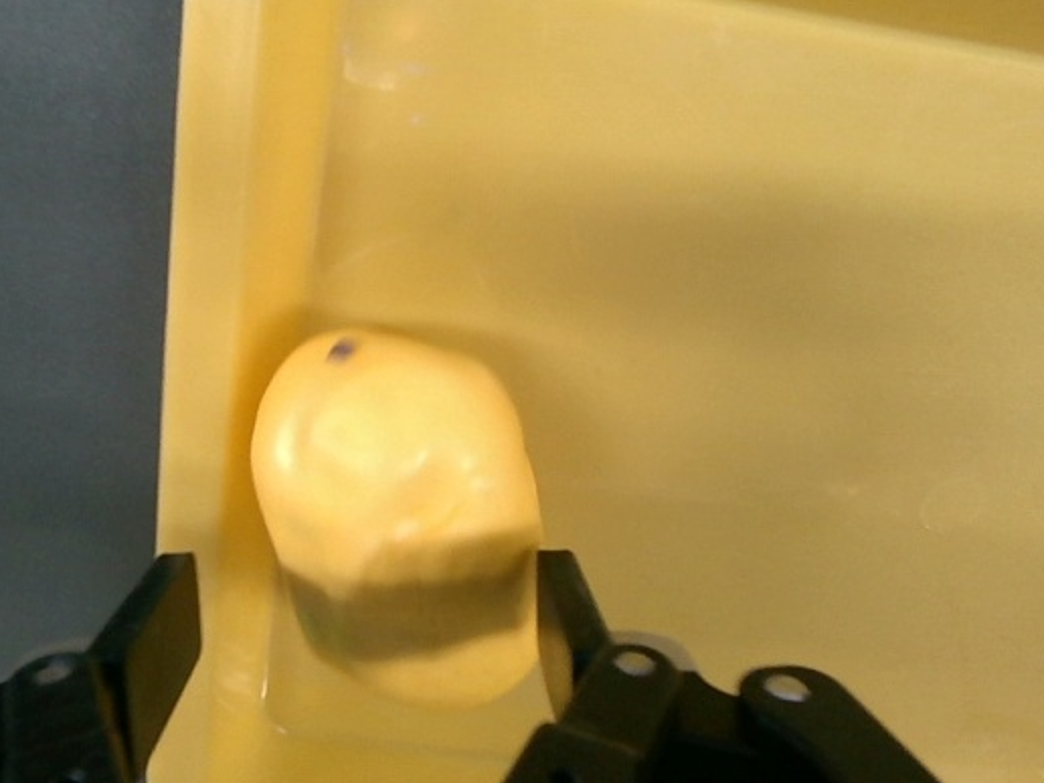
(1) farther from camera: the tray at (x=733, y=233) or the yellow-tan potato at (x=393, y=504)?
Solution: The tray.
